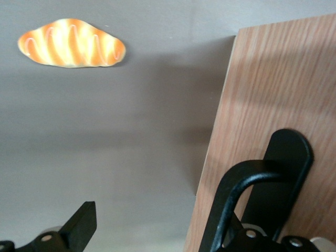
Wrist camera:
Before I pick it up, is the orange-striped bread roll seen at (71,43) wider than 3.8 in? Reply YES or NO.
NO
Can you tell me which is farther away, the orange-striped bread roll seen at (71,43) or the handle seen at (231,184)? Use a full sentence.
Out of the orange-striped bread roll seen at (71,43) and the handle seen at (231,184), the one further from the camera is the orange-striped bread roll.
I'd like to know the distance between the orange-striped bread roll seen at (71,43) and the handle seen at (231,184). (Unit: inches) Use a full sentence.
The handle seen at (231,184) lies at a distance from the orange-striped bread roll seen at (71,43) of about 10.3 in.
